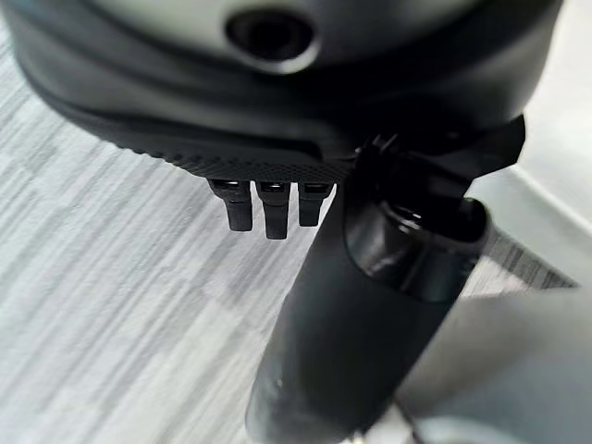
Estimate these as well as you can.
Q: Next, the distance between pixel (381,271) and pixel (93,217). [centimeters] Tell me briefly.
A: The distance from pixel (381,271) to pixel (93,217) is 66.2 centimeters.
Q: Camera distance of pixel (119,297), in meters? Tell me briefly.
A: The estimated depth of pixel (119,297) from the camera is 0.542 meters.
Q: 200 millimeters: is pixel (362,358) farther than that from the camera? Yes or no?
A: No
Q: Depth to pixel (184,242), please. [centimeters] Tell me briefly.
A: Seen from the camera, pixel (184,242) lies at a depth of 55.8 centimeters.
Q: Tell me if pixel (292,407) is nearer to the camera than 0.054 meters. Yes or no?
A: No
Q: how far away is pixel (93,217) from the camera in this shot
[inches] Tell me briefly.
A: The depth of pixel (93,217) is 21.9 inches.
